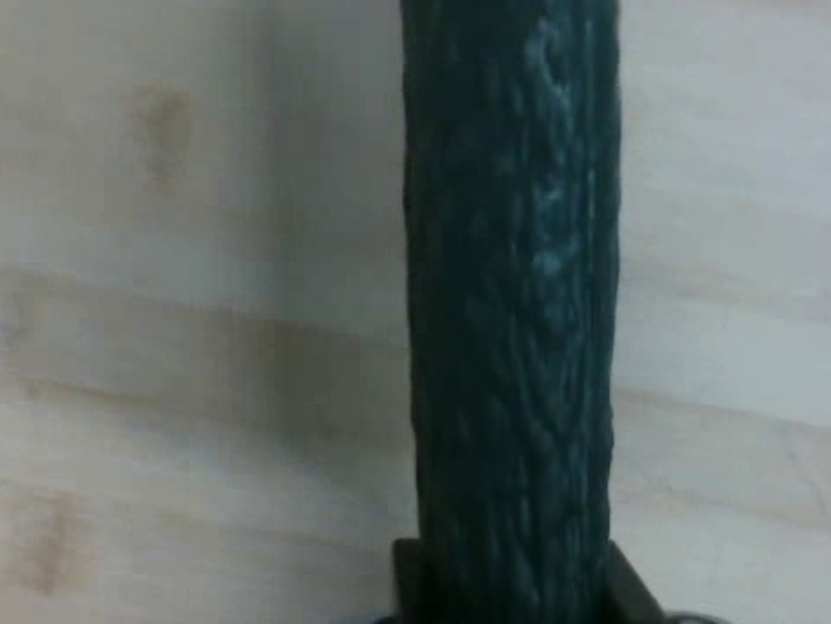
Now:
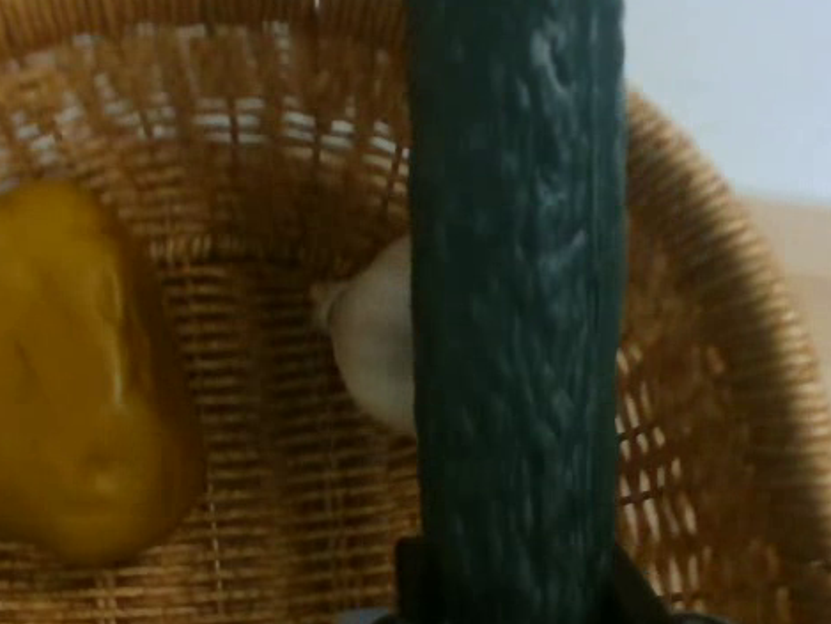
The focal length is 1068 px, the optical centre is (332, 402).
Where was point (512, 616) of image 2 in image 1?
moved
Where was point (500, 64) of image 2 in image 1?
moved
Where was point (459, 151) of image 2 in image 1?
moved
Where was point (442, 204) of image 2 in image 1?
moved
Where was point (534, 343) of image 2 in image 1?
moved
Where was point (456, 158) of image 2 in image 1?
moved
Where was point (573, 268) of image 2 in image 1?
moved
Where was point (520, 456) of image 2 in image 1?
moved
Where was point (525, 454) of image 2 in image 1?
moved
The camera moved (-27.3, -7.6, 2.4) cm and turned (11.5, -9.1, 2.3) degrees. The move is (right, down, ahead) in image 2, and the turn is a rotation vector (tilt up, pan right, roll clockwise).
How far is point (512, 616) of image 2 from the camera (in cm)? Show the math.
Same point in image 1: it moved, so can't triangulate
Estimated depth ≈ 13.8 cm
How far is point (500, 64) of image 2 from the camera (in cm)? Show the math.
Same point in image 1: it moved, so can't triangulate
Estimated depth ≈ 12.4 cm
